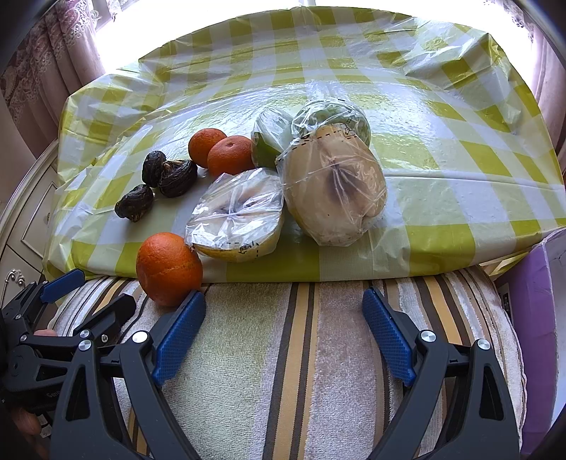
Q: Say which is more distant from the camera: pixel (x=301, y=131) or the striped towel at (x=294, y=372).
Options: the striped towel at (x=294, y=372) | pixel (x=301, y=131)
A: pixel (x=301, y=131)
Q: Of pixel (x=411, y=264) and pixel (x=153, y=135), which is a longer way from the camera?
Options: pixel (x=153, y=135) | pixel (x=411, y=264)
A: pixel (x=153, y=135)
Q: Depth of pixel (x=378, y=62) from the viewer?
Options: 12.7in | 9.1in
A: 12.7in
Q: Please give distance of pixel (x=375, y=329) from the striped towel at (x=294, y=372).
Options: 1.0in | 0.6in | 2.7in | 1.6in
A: 1.6in
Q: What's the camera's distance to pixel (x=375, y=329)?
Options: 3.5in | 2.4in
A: 3.5in
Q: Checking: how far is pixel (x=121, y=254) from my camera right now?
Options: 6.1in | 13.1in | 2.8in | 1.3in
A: 6.1in
